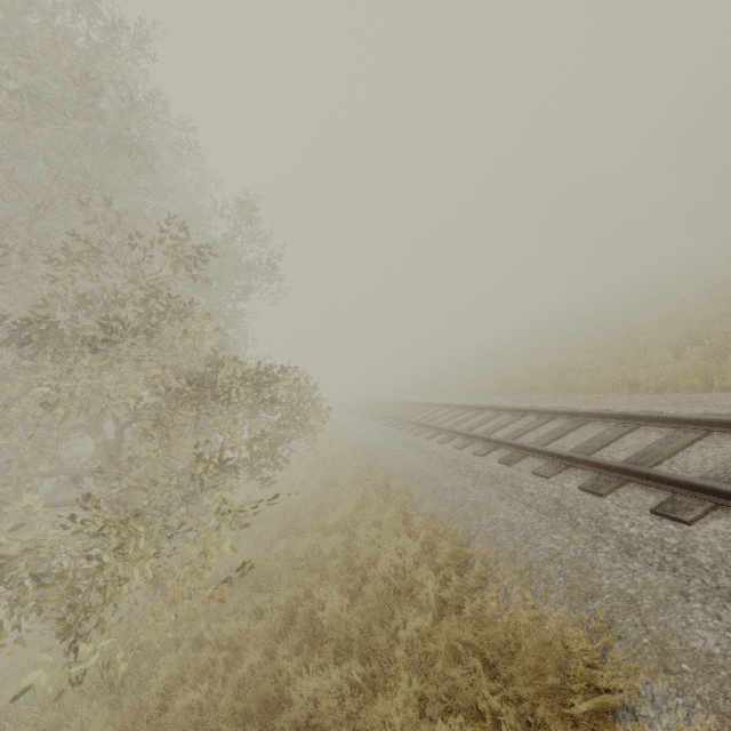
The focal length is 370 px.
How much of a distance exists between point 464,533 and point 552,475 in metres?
1.69

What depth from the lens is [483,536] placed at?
5.44 metres

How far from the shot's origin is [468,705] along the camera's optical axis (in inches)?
138

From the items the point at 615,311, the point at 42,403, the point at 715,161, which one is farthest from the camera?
the point at 715,161

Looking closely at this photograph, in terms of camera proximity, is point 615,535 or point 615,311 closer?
point 615,535

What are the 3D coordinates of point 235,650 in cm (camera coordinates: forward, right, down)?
(620, -220, 483)

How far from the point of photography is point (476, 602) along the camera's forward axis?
15.1 ft

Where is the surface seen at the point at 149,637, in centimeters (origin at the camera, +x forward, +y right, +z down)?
(691, -409, 515)

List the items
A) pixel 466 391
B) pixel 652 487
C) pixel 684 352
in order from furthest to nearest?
pixel 466 391 → pixel 684 352 → pixel 652 487

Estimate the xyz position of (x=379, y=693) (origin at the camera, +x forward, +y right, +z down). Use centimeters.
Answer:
(384, 15, 345)

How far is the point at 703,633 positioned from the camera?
9.41 ft

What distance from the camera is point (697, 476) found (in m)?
4.42

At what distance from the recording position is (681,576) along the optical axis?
134 inches

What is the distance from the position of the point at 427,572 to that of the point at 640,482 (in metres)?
3.08

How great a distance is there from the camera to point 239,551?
32.3 ft

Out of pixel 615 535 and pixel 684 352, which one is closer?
pixel 615 535

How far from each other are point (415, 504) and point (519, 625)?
401 centimetres

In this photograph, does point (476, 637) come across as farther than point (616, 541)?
No

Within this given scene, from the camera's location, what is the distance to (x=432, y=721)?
11.3 feet

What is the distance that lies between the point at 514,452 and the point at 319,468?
9.17m

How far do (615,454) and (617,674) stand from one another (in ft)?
11.6

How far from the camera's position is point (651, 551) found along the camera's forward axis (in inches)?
148
